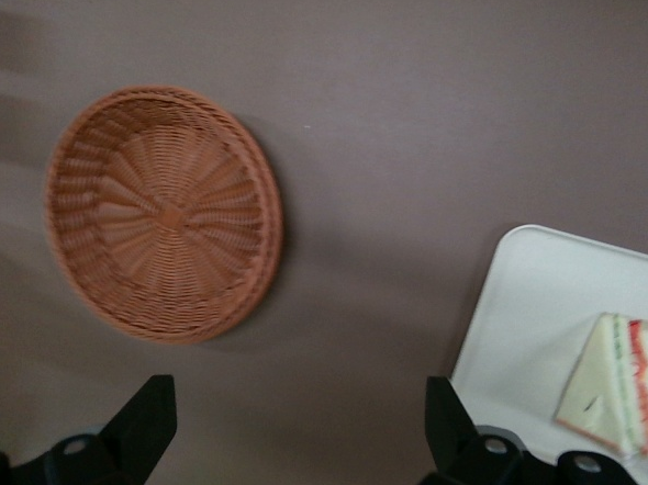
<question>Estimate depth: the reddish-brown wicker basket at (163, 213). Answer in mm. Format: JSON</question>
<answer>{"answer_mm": 524}</answer>
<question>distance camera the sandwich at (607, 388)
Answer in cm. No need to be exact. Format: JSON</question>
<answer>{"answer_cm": 47}</answer>
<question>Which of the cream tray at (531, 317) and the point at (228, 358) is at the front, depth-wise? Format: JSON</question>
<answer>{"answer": "cream tray at (531, 317)"}</answer>
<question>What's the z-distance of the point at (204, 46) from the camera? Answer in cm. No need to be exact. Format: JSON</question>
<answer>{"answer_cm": 50}</answer>
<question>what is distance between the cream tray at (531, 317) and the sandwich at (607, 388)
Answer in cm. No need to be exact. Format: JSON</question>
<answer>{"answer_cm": 12}</answer>
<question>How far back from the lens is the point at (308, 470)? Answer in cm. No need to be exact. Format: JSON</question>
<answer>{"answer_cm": 56}</answer>
